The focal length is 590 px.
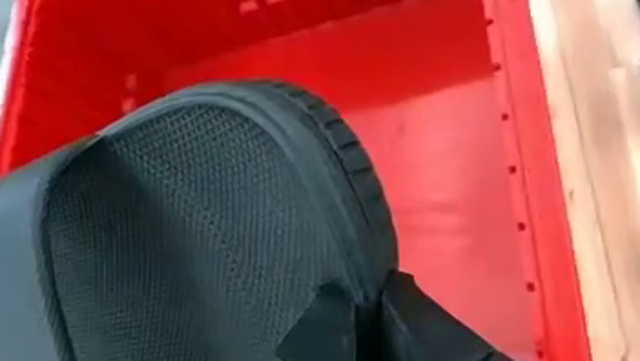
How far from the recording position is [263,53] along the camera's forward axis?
69.9 centimetres

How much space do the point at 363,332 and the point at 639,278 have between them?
16.92 inches

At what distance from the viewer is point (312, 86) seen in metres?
0.651

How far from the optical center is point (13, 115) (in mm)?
519

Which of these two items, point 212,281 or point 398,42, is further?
point 398,42

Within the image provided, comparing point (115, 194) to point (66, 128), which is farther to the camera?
point (66, 128)

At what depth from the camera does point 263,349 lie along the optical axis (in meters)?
0.115

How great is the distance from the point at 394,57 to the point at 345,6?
0.280 feet

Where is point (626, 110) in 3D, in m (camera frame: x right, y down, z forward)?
(0.255, -0.058, 0.495)

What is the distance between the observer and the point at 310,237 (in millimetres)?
108

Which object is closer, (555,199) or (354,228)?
(354,228)

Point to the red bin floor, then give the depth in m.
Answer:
(422,144), 0.564 m

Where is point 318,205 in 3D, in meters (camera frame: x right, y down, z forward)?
(0.000, 0.004, 0.106)

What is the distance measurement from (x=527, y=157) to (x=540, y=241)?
0.046 m

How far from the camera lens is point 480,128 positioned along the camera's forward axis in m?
0.540

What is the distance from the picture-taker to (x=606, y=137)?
49.5cm

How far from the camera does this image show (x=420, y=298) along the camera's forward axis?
0.094 metres
